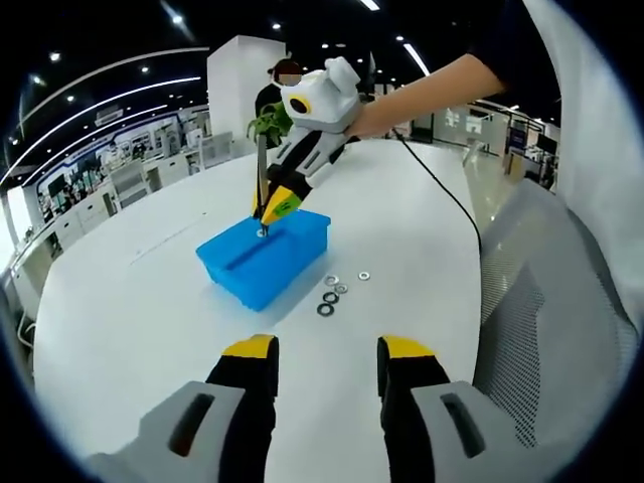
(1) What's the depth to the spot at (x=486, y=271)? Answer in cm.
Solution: Roughly 29.8 cm.
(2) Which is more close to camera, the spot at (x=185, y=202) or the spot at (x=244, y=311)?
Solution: The closer one is the spot at (x=244, y=311).
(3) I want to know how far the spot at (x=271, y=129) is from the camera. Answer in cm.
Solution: The depth is 68.5 cm.
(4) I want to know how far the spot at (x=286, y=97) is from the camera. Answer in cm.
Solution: Roughly 18.7 cm.
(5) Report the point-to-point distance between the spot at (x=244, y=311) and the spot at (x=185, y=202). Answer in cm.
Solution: Best guess: 52.0 cm.
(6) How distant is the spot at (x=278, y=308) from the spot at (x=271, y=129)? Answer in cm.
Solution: My estimate is 68.1 cm.
